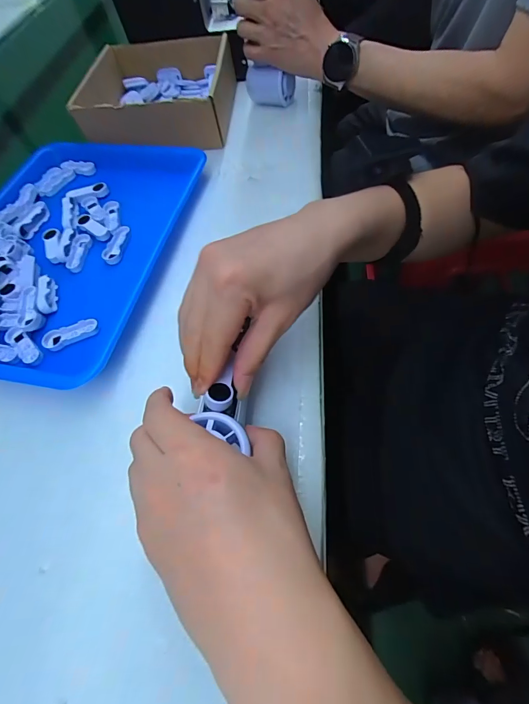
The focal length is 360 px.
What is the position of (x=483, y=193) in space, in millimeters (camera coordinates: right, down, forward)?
(207, -150, 307)

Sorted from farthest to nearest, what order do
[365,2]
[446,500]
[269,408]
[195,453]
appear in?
[365,2]
[446,500]
[269,408]
[195,453]

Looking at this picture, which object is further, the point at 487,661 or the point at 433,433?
the point at 487,661

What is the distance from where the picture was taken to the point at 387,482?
440mm

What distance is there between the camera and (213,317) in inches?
8.78

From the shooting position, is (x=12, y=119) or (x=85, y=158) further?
(x=12, y=119)

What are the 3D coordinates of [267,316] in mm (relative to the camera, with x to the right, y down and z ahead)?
(3, -26, 241)

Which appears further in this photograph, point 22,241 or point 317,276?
point 22,241

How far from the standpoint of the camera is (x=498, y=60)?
31.8 cm

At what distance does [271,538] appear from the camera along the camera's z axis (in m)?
0.175

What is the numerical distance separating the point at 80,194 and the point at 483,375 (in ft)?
1.808

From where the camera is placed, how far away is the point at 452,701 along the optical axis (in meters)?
0.672

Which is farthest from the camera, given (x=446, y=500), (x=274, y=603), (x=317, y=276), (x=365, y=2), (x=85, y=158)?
(x=365, y=2)

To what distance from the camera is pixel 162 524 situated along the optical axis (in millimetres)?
196

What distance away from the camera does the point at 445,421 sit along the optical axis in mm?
435

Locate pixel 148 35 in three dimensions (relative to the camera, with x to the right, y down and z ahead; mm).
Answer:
(-180, -497, 510)

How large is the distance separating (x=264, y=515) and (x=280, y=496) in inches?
0.72

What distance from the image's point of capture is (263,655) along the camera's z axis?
0.162 metres

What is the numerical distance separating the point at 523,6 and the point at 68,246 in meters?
0.517

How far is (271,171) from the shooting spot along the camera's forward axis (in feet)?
1.440

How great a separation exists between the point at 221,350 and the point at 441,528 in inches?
12.99

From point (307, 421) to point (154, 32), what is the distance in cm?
62.3

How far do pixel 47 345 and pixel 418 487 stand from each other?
1.394 feet
